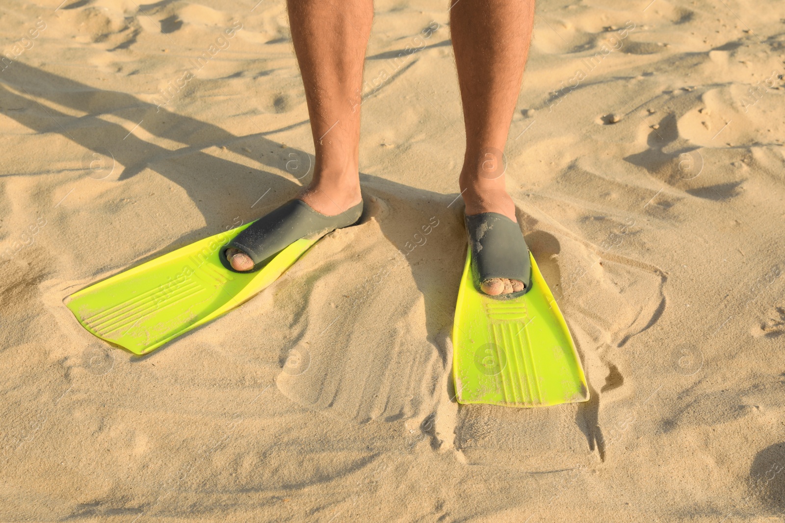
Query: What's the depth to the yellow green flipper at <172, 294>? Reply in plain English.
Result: In camera coordinates, the yellow green flipper at <172, 294> has a depth of 1115 mm.
